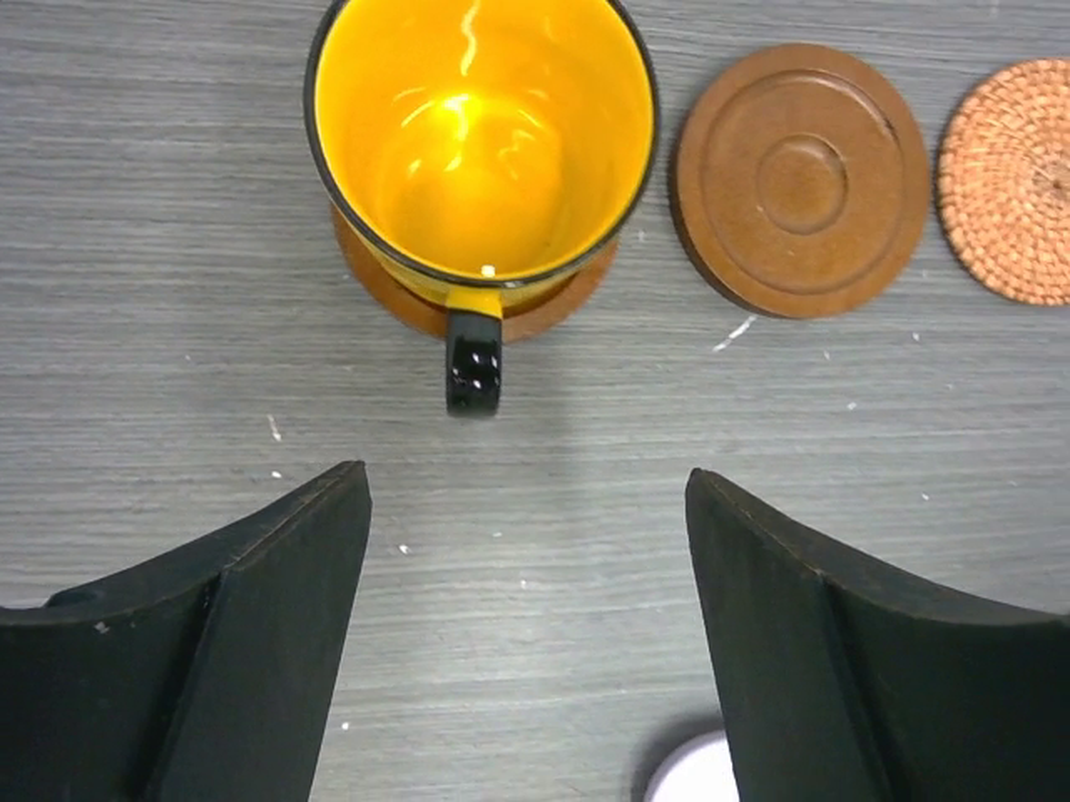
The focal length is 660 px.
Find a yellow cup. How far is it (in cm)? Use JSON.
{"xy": [480, 134], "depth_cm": 23.9}
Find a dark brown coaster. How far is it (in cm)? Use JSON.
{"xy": [799, 179], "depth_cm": 26.5}
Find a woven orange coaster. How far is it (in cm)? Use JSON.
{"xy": [1012, 181], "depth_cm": 27.9}
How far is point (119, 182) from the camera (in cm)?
23.5
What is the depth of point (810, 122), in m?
0.26
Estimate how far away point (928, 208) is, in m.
0.27
